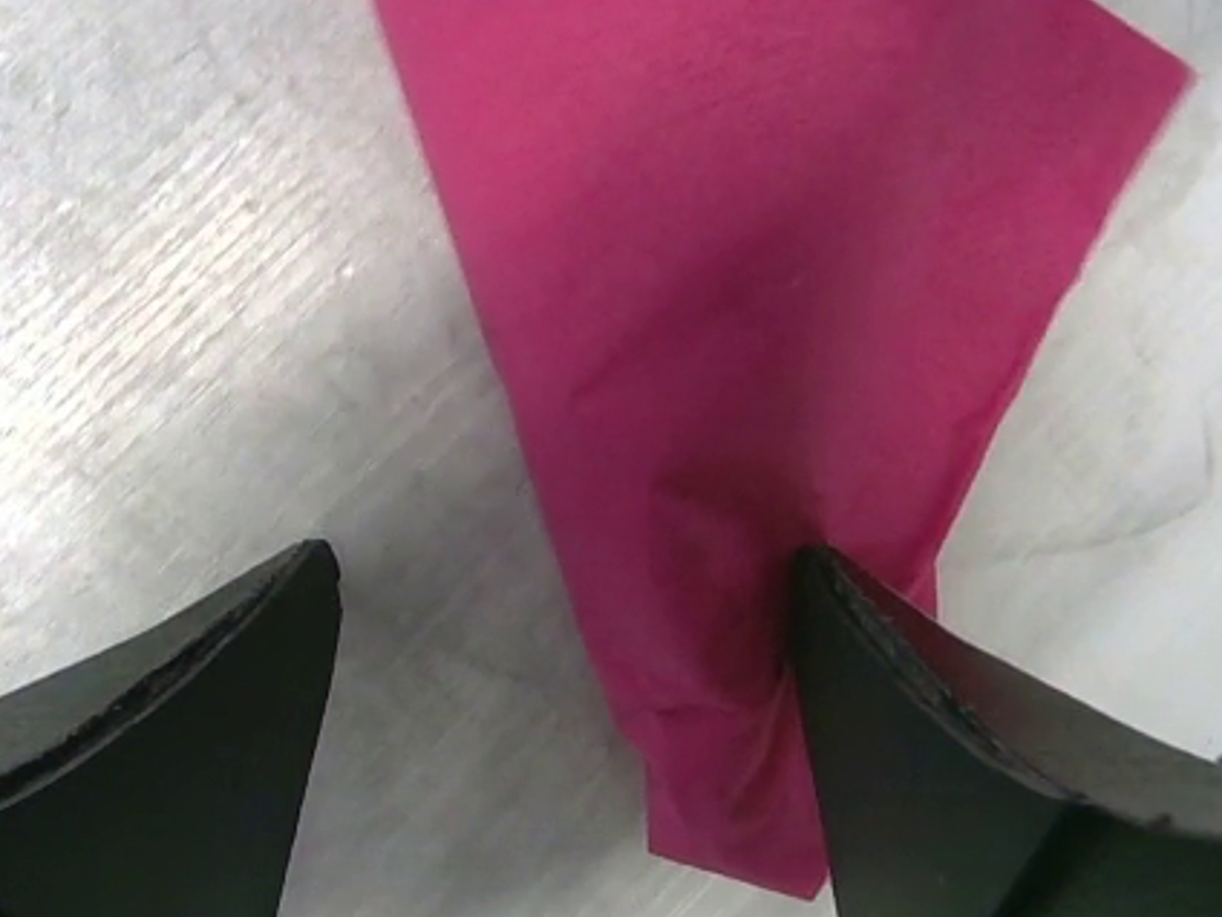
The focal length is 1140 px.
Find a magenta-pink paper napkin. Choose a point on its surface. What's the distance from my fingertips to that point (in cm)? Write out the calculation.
Where the fingertips would meet: at (564, 567), depth ≈ 14.9 cm
Magenta-pink paper napkin: at (785, 148), depth ≈ 14.0 cm
Ahead = object depth - fingertip depth = 14.0 - 14.9 = -0.9 cm
Right of the fingertips ≈ 2.8 cm
Down from the fingertips ≈ -5.3 cm
Total distance = sqrt(ahead^2 + right^2 + down^2) = sqrt((-0.9)^2 + 2.8^2 + (-5.3)^2) = 6.1 cm
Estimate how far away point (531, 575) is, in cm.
15.9
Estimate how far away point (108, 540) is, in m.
0.149
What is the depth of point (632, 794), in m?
0.165
